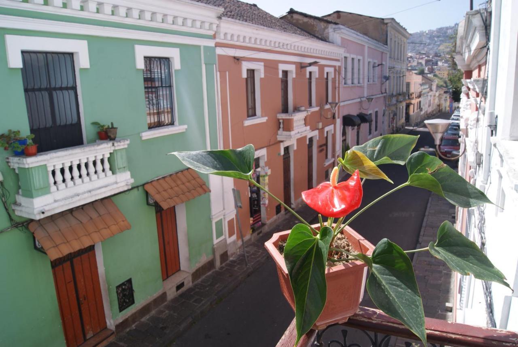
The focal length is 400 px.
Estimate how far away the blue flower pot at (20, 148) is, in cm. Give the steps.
Opposite edges: (20, 139), (20, 155)
Physical size ~ 24.7 cm
Size in the image = 155 - 139 = 16 px
Distance = focal length * physical size / size in the image = 400 * 24.7 / 16 = 617.5 cm
